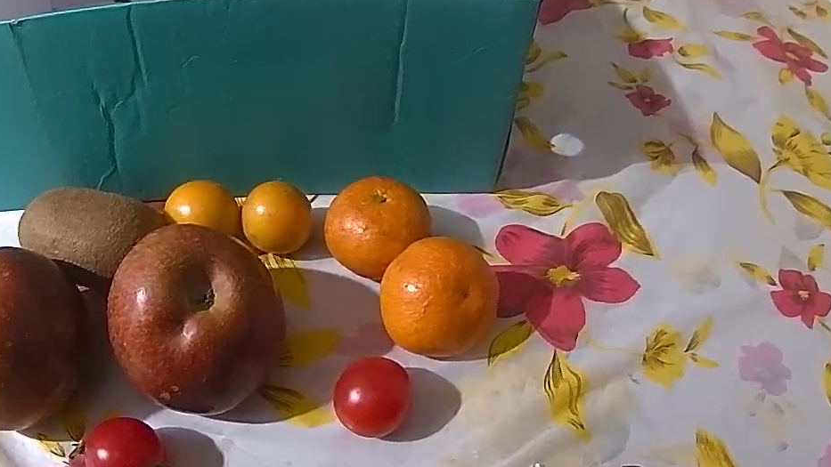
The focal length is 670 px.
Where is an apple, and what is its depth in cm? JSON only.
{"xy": [193, 304], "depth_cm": 21.8}
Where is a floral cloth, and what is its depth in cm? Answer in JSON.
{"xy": [768, 285], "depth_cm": 30.7}
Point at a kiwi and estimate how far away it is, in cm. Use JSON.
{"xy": [85, 229], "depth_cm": 24.6}
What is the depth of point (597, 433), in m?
0.253
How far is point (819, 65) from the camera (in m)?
0.451
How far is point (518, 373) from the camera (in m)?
0.265
